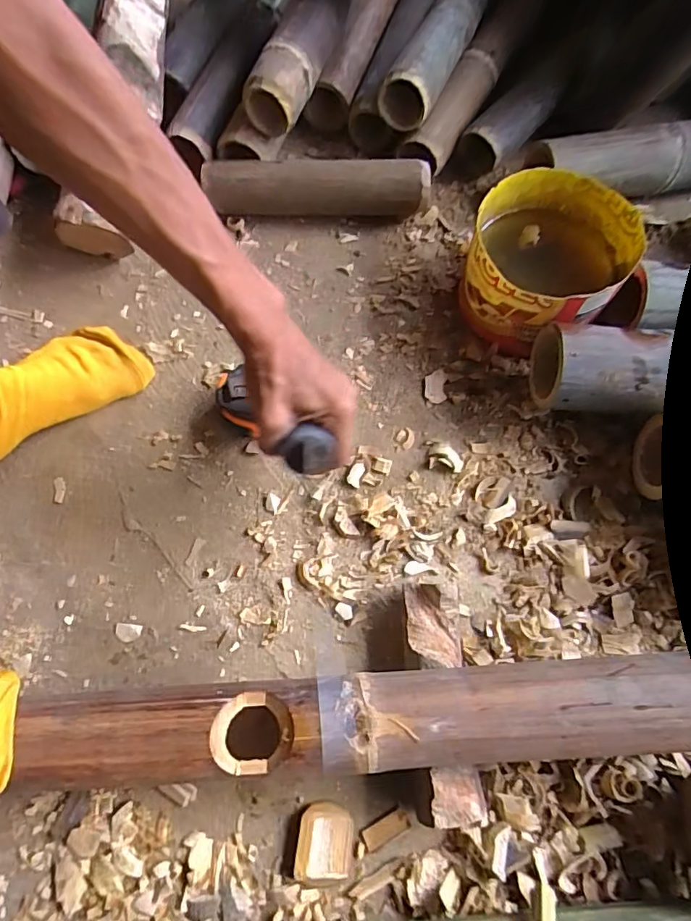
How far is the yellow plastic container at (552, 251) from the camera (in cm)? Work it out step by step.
Edges: (526, 169), (526, 357)
Actual span ≈ 18.8 cm
Span in the image = 357 - 169 = 188 px
Focal length ≈ 520 px
Distance from the camera = focal length × actual span / span in the image = 520 × 18.8 / 188 = 52.0 cm
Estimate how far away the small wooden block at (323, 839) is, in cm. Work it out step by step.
Edges: (322, 802), (322, 887)
Actual span ≈ 6.2 cm
Span in the image = 887 - 802 = 85 px
Distance from the camera = focal length × actual span / span in the image = 520 × 6.2 / 85 = 37.9 cm
